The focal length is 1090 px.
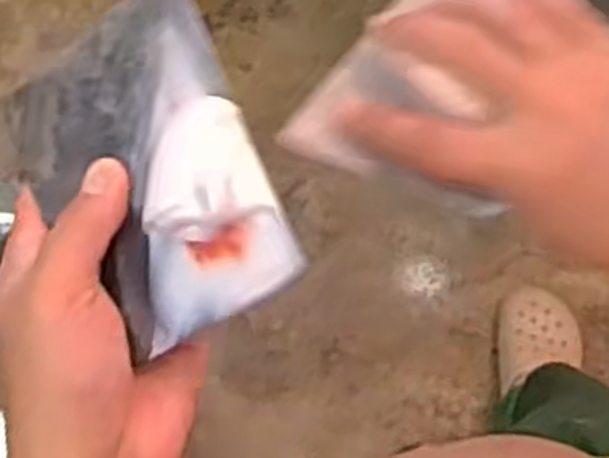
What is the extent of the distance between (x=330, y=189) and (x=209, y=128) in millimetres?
1244

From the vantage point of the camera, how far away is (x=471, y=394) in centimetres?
159.5

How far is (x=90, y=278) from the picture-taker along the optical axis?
40.9 cm

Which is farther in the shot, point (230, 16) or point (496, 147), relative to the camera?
point (230, 16)

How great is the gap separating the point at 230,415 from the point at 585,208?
1.287 meters

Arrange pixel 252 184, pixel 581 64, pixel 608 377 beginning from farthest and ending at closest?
pixel 608 377
pixel 581 64
pixel 252 184

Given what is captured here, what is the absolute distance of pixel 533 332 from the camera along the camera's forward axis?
5.092 ft

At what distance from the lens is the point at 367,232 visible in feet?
5.355

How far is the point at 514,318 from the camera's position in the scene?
5.163 feet

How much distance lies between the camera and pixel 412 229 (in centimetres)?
163.1

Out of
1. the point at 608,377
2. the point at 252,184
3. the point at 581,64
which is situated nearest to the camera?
the point at 252,184

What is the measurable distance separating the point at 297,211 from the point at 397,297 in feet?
0.647

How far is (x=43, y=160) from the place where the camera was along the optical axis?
0.450 metres

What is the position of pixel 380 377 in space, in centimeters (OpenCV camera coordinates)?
(11.2, 21.8, 161.5)

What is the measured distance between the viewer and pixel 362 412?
5.282 feet

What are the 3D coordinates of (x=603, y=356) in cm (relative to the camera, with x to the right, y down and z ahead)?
(44.6, 19.1, 161.2)

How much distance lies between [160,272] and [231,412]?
127.0cm

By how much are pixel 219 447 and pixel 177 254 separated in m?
1.300

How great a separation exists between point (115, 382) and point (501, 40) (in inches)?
7.84

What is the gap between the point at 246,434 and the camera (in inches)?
65.35

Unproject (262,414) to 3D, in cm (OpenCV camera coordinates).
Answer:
(-6.2, 27.6, 165.5)

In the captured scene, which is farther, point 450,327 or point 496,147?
point 450,327
